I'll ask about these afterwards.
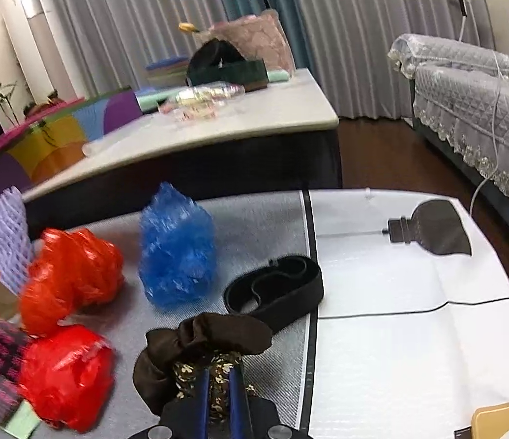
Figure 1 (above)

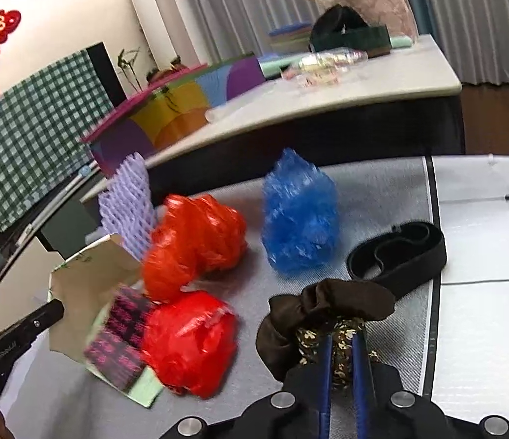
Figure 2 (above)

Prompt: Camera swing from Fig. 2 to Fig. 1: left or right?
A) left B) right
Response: B)

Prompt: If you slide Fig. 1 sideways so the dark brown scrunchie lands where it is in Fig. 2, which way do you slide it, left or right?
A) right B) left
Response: A)

